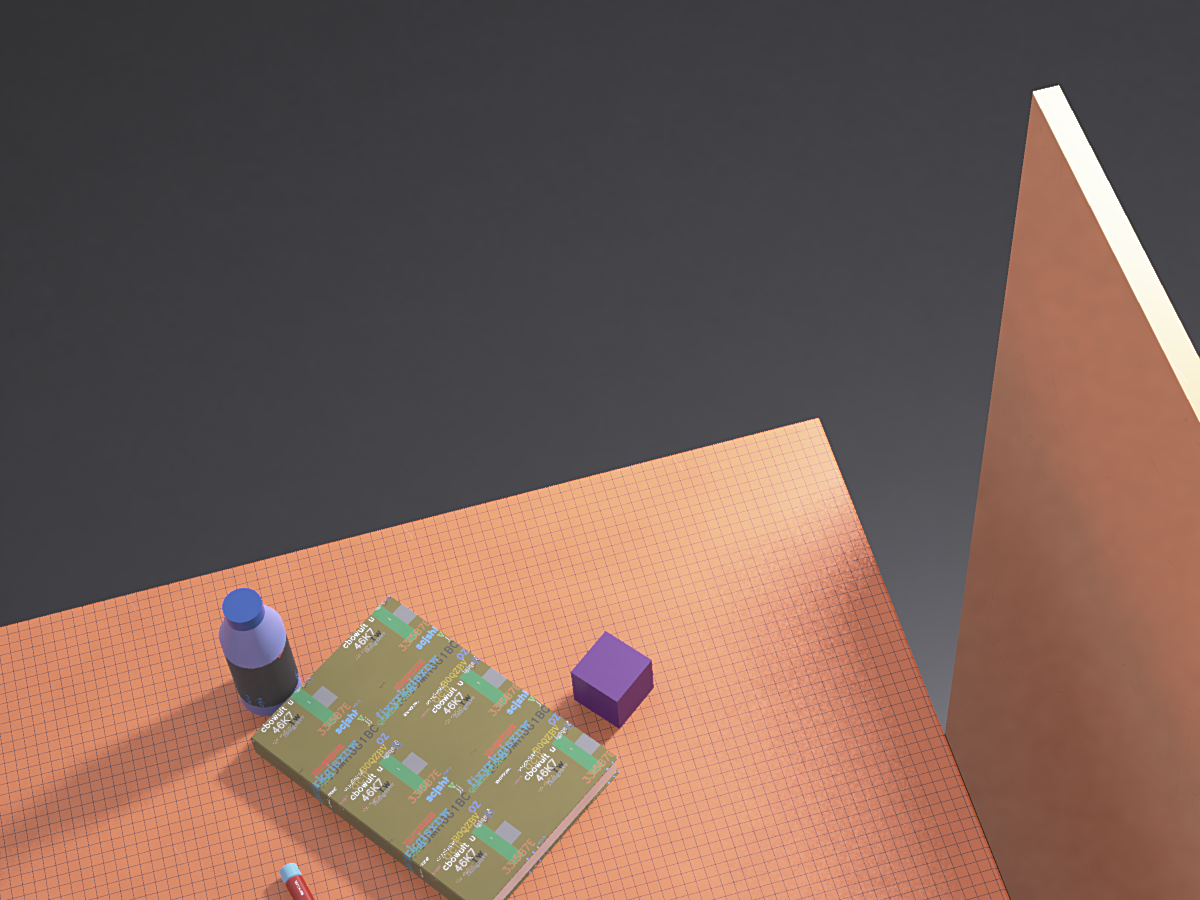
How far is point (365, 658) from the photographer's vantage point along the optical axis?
1918mm

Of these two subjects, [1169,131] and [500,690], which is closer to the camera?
[500,690]

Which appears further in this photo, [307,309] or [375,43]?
[375,43]

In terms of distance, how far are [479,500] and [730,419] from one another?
309mm

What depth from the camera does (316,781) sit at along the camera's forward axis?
6.105ft

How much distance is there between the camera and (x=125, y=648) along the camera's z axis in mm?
1963

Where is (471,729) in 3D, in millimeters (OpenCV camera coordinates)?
(-98, 213, 1879)

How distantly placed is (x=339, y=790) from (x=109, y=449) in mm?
1140

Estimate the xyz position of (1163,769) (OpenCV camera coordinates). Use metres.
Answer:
(0.435, 0.247, 1.901)

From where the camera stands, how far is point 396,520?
2822 mm

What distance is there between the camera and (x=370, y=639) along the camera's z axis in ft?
6.324

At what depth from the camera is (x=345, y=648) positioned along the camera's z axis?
6.313 feet

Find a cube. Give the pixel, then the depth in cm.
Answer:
[612, 679], 187.4 cm

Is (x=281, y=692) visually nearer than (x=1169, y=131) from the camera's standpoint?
Yes

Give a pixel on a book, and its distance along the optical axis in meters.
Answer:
(436, 756), 1.867 meters

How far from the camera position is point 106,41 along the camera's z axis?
3.270 m

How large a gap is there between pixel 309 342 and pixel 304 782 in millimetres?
1174

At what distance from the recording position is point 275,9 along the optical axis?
3287 millimetres

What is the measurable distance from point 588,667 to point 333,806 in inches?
8.64
